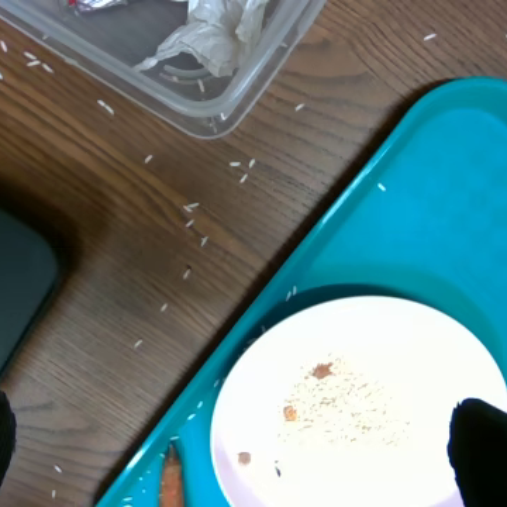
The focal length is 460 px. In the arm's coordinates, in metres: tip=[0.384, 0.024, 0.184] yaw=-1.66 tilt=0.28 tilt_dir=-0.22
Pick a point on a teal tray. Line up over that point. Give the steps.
Teal tray: pixel (500, 233)
Where the gripper would land: (221, 253)
Gap right in the image ≈ 0.171 m
Gap up in the image ≈ 0.014 m
Image right, in the arm's axes = (cos(yaw), sin(yaw)) = (cos(-1.66), sin(-1.66)) = (-0.089, -0.996)
Image up, in the arm's axes = (-sin(yaw), cos(yaw)) = (0.996, -0.089)
Move = gap right · image right + gap up · image up = 0.171 · (-0.089, -0.996) + 0.014 · (0.996, -0.089) = (-0.001, -0.172) m
Target = tip + move = (0.384, 0.024) + (-0.001, -0.172) = (0.383, -0.148) m
Length of the move = √((-0.001)² + (-0.172)²) = 0.172 m
Lined up before the move (within 0.02 m)? 0.172 ≥ 0.02, so no
